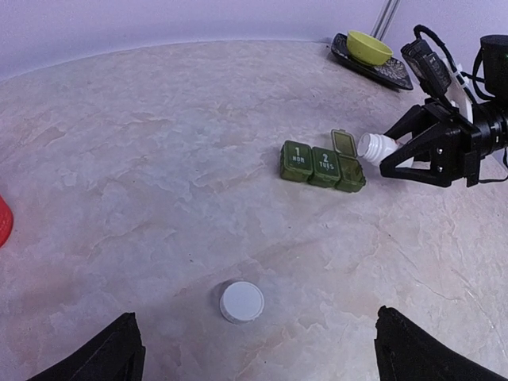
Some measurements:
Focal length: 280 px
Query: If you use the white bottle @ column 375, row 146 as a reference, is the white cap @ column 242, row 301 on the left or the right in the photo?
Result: left
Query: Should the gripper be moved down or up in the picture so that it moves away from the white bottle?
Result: down
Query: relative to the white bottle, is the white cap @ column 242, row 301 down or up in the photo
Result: down
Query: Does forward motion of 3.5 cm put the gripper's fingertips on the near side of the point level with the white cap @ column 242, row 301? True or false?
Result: true
